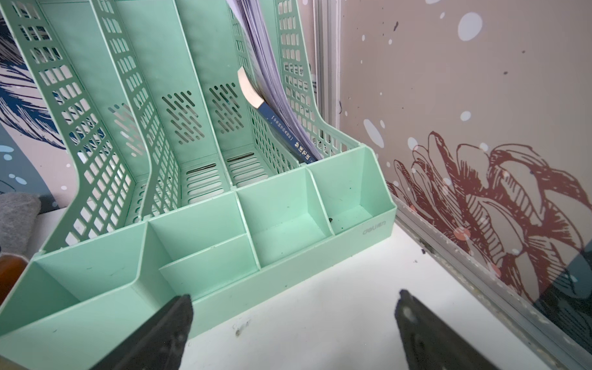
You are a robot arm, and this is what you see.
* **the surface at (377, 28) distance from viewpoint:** 13.5 inches.
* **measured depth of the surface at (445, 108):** 11.1 inches.
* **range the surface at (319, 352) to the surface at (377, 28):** 16.1 inches.
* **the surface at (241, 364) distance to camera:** 7.1 inches.
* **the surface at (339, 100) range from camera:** 18.9 inches.
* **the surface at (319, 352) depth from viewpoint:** 7.2 inches.
